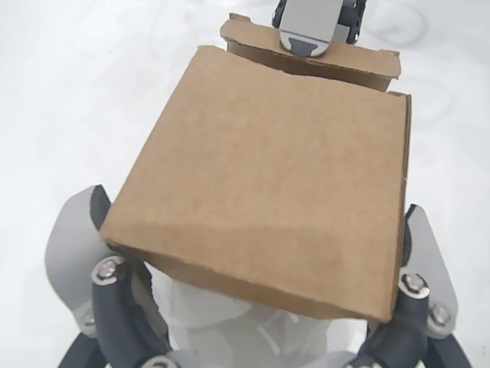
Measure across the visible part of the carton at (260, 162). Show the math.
Real size ≈ 8.0 cm
Endpoints: (149, 136), (403, 196)
Size in the image = √((403 - 149)² + (196 - 136)²) = 261 px
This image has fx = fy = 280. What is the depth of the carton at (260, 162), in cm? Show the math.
Depth = focal length × real size / size in the image = 280 × 8.0 / 261 = 8.6 cm
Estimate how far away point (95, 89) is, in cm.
19.3
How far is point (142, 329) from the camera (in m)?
0.070
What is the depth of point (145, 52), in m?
0.211
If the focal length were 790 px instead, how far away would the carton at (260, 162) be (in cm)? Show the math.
Depth = focal length × real size / size in the image = 790 × 8.0 / 261 = 24.2 cm
